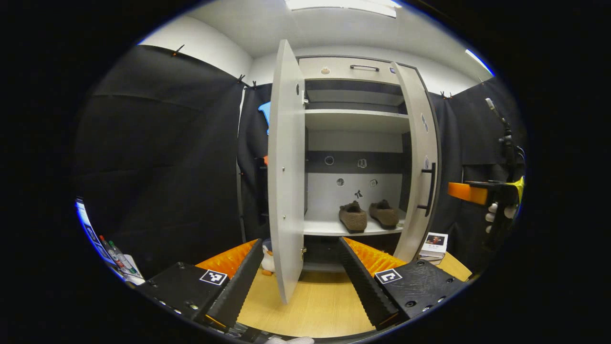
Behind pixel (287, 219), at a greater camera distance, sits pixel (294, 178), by 0.057 m.
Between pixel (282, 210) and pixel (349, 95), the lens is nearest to pixel (282, 210).
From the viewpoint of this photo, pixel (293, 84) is 0.297 m away.
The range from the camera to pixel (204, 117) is 0.721 m.
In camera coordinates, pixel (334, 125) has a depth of 0.612 m.
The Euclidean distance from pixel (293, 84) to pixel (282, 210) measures 0.311 m.
